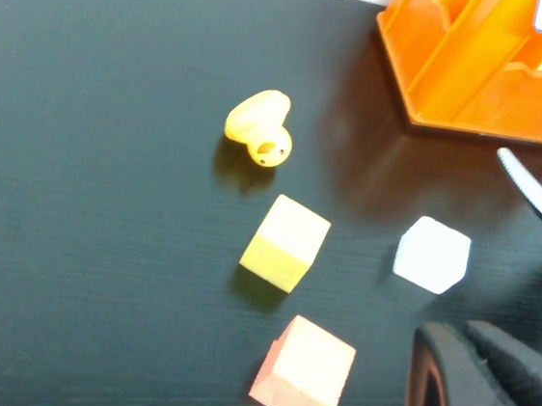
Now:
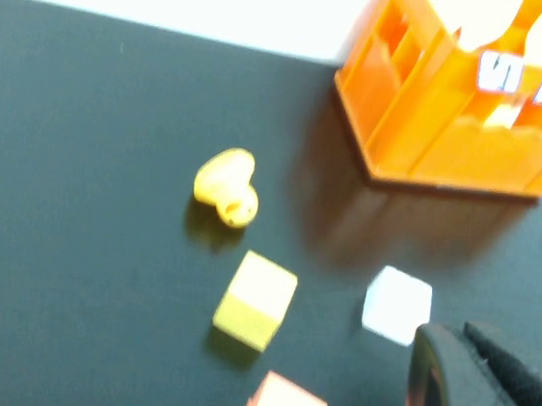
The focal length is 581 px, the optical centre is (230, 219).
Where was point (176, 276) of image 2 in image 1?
[204, 215]
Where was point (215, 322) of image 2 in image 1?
[242, 263]
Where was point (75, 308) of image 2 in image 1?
[101, 241]
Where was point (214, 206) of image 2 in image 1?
[246, 146]
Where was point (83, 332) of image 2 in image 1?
[108, 265]
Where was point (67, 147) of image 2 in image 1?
[95, 79]
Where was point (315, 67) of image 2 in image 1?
[357, 6]
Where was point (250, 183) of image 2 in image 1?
[283, 125]
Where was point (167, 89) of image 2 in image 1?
[200, 24]
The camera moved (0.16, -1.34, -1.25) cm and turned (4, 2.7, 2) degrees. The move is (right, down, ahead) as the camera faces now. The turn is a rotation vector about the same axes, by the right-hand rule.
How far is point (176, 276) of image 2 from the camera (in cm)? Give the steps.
Match in image 1: (204, 215)
Lens distortion: small
With the camera's turn undone = (204, 215) rotated by (-4, -2.7, -2) degrees = (177, 257)
Disparity in y = 257 − 276 = -19 px
Pixels from centre = 257 − 219 = 38 px
Depth = (focal length × move down − pixels from centre × move ahead) / disparity = (581 × (-1.34) − 38 × (-1.25)) / (-19) = (-778.54 − (-47.5)) / (-19) = -731.04 / (-19) = 38.5 cm
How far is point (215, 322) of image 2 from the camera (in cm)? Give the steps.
Match in image 1: (242, 263)
Lens distortion: small
With the camera's turn undone = (242, 263) rotated by (-4, -2.7, -2) degrees = (217, 304)
Disparity in y = 304 − 322 = -18 px
Pixels from centre = 304 − 219 = 85 px
Depth = (focal length × move down − pixels from centre × move ahead) / disparity = (581 × (-1.34) − 85 × (-1.25)) / (-18) = (-778.54 − (-106.25)) / (-18) = -672.29 / (-18) = 37.3 cm
